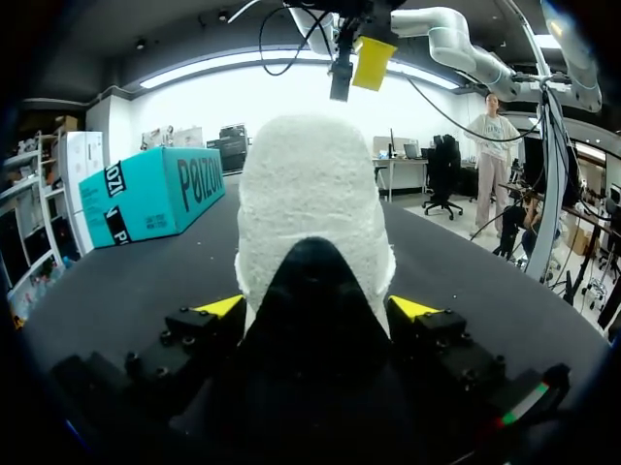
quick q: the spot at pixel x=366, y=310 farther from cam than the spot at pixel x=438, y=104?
no

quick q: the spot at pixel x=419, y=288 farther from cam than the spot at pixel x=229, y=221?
no

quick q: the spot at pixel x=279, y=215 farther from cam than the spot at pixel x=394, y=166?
no

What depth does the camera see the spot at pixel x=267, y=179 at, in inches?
2.9 inches

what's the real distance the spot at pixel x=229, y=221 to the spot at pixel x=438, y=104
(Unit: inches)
180.3 inches

